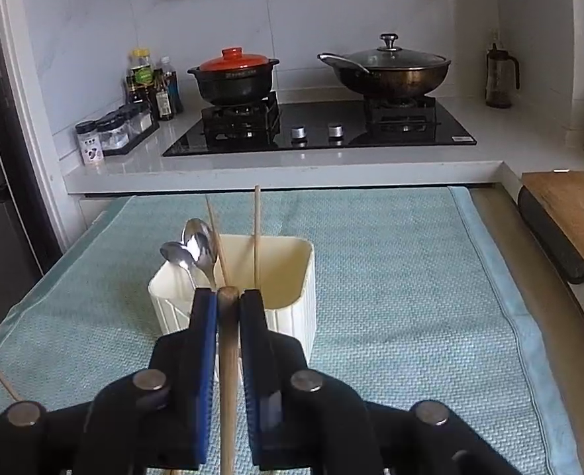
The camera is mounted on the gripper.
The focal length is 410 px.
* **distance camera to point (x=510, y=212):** 0.72 m
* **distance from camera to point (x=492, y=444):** 0.34 m
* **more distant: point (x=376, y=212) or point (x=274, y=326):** point (x=376, y=212)
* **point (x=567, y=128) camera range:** 0.80 m
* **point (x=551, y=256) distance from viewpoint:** 0.57 m
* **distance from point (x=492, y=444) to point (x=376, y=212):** 0.49 m
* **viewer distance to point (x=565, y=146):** 0.80 m
